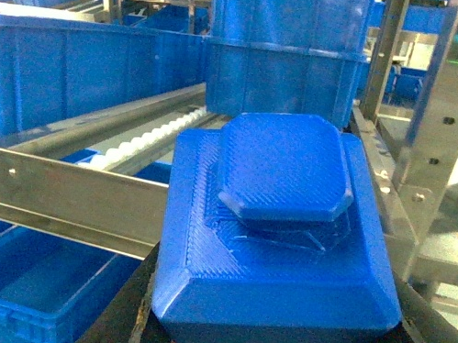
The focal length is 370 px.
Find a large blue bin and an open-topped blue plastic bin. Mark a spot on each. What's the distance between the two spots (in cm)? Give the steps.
Large blue bin: at (252, 77), depth ≈ 82.2 cm
Open-topped blue plastic bin: at (252, 295), depth ≈ 6.4 cm
Gap across the image ≈ 23.3 cm
Depth gap = 82.2 - 6.4 = 75.8 cm
Straight-line distance = sqrt(gap across the image^2 + depth gap^2) = sqrt(23.3^2 + 75.8^2) = 79.3 cm
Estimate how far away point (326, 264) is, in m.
0.065
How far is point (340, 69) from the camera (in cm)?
76.1
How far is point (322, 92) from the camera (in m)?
0.787
